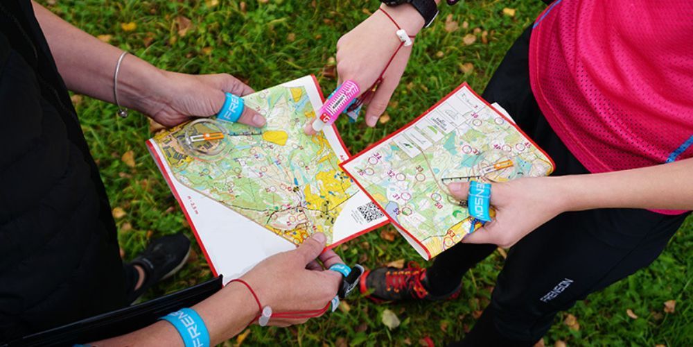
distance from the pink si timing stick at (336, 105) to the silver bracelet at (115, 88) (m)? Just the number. 0.226
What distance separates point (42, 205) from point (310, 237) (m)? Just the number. 0.260
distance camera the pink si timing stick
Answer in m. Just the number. 0.629
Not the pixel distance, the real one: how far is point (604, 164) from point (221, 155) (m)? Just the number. 0.383
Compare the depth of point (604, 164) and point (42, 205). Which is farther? point (604, 164)
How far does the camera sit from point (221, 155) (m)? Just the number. 0.646
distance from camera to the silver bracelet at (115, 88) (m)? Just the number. 0.624
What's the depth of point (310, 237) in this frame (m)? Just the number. 0.630
